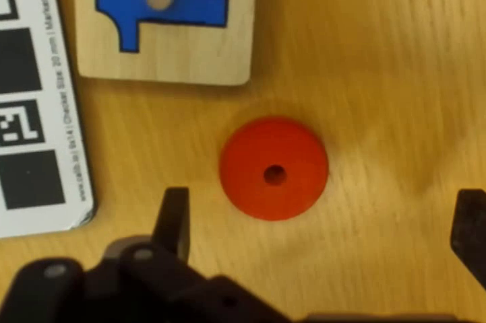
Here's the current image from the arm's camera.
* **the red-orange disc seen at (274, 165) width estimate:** 3.6 centimeters
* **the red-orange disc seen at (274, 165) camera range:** 16.8 centimeters
